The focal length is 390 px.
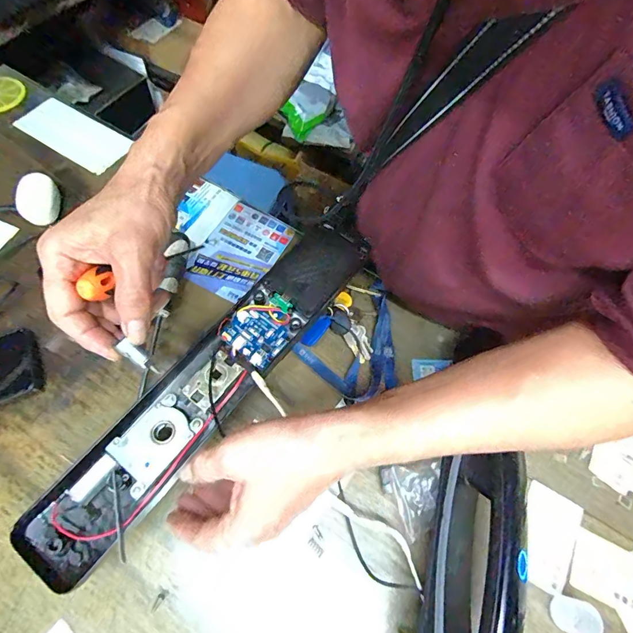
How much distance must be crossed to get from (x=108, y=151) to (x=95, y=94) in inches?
11.79

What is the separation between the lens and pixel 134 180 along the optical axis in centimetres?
26.3

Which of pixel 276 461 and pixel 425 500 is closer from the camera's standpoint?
pixel 276 461

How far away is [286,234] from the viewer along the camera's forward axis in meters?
0.53

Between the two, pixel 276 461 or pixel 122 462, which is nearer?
pixel 276 461

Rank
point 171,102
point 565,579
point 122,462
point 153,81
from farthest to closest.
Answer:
point 153,81
point 565,579
point 122,462
point 171,102

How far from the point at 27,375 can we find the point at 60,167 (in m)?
0.32

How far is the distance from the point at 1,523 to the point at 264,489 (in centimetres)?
31.3

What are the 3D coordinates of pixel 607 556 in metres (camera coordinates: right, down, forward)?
(0.289, 0.238, 0.391)

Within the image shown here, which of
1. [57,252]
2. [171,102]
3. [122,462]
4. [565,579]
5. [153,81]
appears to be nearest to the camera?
[57,252]

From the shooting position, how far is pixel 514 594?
1.002ft

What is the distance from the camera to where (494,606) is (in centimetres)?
29.5

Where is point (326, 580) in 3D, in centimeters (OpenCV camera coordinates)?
(0.9, 24.4, 36.3)

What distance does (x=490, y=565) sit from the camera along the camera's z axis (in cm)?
30.8

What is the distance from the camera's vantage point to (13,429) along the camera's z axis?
41.0cm

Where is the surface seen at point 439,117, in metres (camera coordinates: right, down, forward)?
(0.081, -0.130, 0.255)

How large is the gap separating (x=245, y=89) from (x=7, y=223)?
1.310 feet

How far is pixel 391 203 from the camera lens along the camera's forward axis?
1.151 feet

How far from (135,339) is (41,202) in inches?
14.13

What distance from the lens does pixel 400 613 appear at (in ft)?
1.17

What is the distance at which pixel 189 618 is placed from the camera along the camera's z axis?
350 millimetres

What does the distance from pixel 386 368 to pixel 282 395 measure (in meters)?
0.12

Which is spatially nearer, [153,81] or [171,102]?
[171,102]
